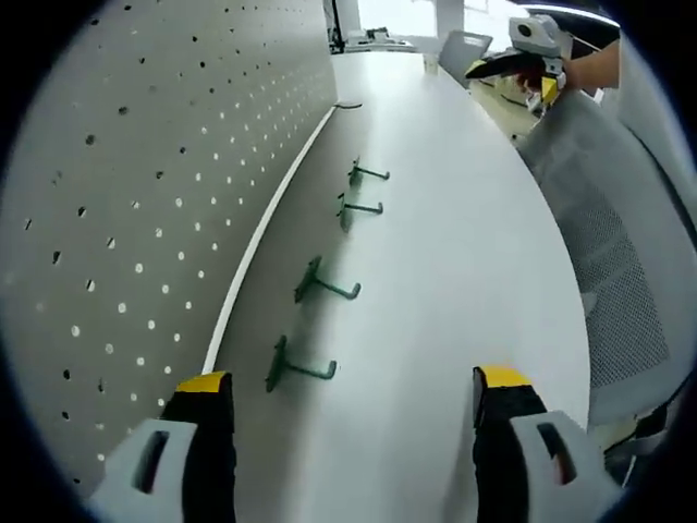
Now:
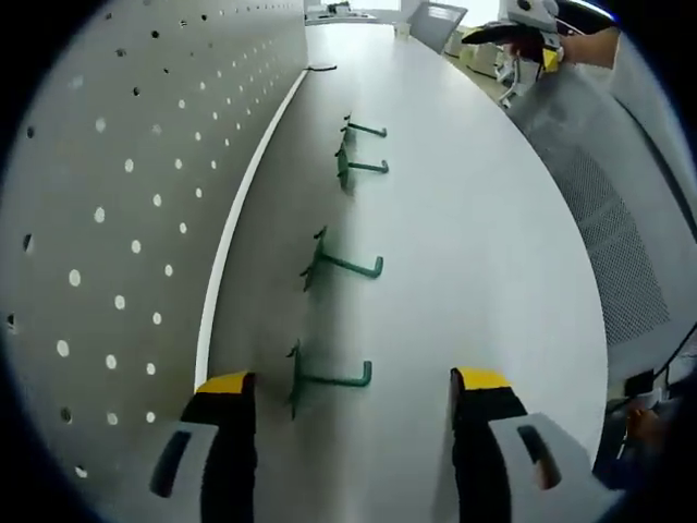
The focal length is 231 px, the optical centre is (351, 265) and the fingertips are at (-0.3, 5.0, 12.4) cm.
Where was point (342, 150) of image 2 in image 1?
[344, 193]
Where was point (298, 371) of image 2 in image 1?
[281, 359]
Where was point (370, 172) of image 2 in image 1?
[366, 213]
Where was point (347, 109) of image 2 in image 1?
[358, 153]
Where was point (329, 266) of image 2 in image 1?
[318, 287]
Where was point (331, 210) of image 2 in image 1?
[328, 243]
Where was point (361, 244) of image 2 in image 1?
[347, 272]
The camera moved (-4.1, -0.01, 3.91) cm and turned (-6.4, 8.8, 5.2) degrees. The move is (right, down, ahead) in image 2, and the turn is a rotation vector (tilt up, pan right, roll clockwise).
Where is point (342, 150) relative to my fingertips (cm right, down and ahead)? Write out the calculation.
Match in image 1: (344, 193)
Lens distortion: small
Without the rotation = (344, 193) rotated by (6.4, -8.8, -5.2) degrees = (299, 164)
Shift in x = 299 − 342 = -43 px
Pixels from centre = 299 − 351 = -52 px
Depth = (focal length × move right − pixels from centre × move ahead) ÷ shift = (231 × (-4.1) − (-52) × 3.91) ÷ (-43) = (-947.1 − (-203.32)) ÷ (-43) = -743.78 ÷ (-43) = 17.3 cm
Right of the camera ≈ -0.7 cm
Down from the camera ≈ -9.5 cm
Offset = (right, down, depth) − fingertips = (-0.7, -9.5, 17.3) − (-0.3, 5.0, 12.4) = (-0.4, -14.5, 4.9) cm
Would the fingertips close on that exact spot? no
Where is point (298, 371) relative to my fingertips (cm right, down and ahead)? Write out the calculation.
Match in image 1: (281, 359)
Lens distortion: small
Without the rotation = (281, 359) rotated by (6.4, -8.8, -5.2) degrees = (252, 342)
Shift in x = 252 − 298 = -46 px
Pixels from centre = 252 − 351 = -99 px
Depth = (focal length × move right − pixels from centre × move ahead) ÷ shift = (231 × (-4.1) − (-99) × 3.91) ÷ (-46) = (-947.1 − (-387.09)) ÷ (-46) = -560.01 ÷ (-46) = 12.2 cm
Right of the camera ≈ -3.1 cm
Down from the camera ≈ 6.1 cm
Offset = (right, down, depth) − fingertips = (-3.1, 6.1, 12.2) − (-0.3, 5.0, 12.4) = (-2.8, 1.1, -0.2) cm
Would the fingertips close on that exact spot? maybe
